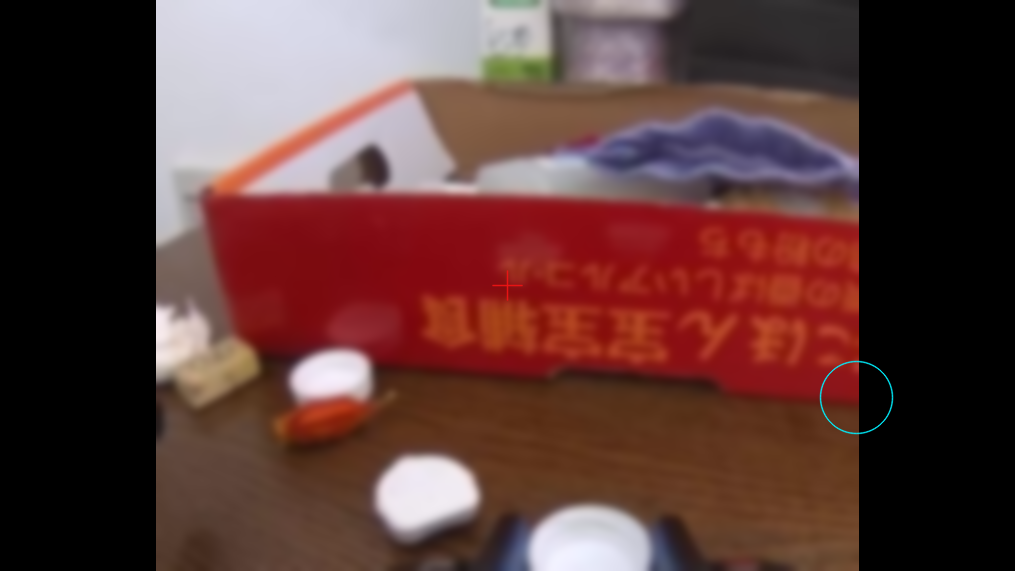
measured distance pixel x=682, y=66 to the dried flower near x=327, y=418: 54.5 centimeters
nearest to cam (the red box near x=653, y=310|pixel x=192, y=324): the red box near x=653, y=310
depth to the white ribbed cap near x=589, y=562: 12.6 centimeters
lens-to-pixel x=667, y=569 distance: 10.7 centimeters
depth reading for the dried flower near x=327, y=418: 22.1 centimeters
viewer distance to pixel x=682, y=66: 64.4 centimeters
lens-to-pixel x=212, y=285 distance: 34.9 centimeters
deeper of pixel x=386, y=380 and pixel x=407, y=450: pixel x=386, y=380
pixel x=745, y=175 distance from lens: 20.2 centimeters
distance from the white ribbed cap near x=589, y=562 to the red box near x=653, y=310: 11.0 centimeters
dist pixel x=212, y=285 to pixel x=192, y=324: 7.9 centimeters
